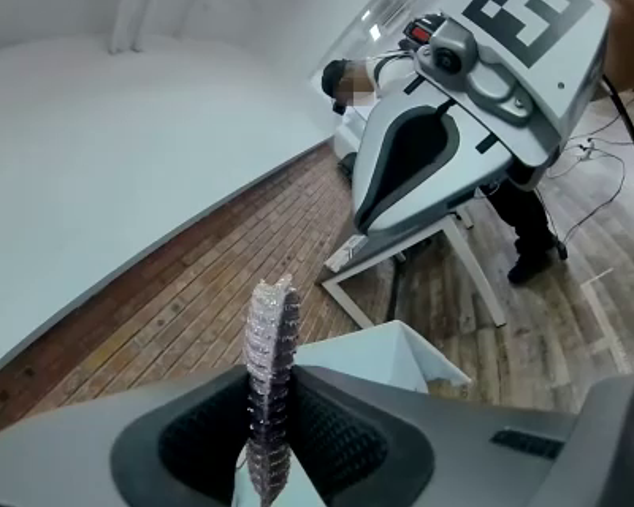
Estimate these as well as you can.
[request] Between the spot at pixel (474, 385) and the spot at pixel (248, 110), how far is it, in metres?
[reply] 2.281
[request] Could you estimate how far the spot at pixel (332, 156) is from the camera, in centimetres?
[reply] 278.9
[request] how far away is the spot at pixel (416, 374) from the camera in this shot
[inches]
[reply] 27.1
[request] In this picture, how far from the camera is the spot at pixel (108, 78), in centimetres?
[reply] 85.9
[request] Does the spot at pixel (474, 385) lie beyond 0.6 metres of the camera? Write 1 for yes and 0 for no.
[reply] 1
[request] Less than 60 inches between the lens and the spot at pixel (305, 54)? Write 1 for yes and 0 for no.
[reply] 0
